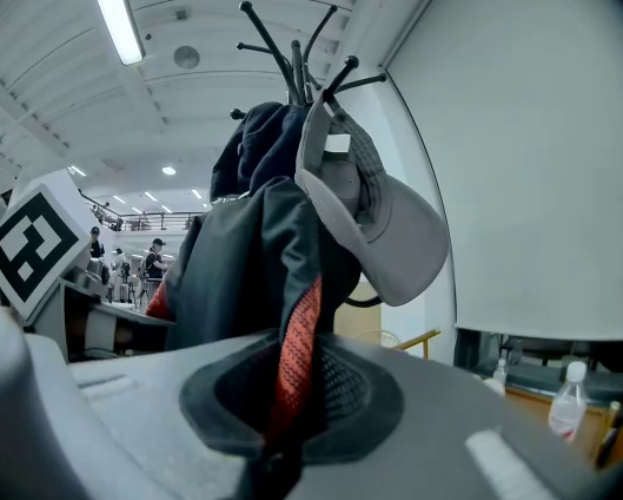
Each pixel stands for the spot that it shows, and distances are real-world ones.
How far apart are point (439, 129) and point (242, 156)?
1.085 meters

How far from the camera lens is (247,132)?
0.205m

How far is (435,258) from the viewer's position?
160mm

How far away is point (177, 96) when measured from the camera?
1.205m

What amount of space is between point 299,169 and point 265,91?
2089mm

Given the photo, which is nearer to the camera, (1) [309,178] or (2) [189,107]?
(1) [309,178]

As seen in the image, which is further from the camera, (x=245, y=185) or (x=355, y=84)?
(x=355, y=84)

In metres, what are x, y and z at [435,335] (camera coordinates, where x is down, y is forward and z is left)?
(0.354, 0.628, -0.513)

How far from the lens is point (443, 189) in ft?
2.605

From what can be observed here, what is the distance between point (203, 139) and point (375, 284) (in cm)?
242.9

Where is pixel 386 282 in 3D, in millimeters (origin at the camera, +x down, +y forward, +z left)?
(27, 143, -63)

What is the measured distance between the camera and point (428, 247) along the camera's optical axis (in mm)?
166

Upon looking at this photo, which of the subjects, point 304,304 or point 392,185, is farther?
point 392,185

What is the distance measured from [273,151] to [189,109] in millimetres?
2347

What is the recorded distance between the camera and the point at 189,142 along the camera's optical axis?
161.7cm

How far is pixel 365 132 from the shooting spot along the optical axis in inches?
8.92

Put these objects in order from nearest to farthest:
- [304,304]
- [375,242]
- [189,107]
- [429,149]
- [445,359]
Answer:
[304,304] < [375,242] < [445,359] < [429,149] < [189,107]

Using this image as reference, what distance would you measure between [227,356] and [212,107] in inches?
96.15

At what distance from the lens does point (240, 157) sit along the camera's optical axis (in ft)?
0.709

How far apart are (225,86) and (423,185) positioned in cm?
202.3

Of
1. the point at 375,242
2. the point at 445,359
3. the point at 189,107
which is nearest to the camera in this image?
the point at 375,242

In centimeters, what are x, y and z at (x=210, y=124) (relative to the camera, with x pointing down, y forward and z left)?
(-152.7, 166.6, 121.0)

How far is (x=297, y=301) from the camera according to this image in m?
0.094
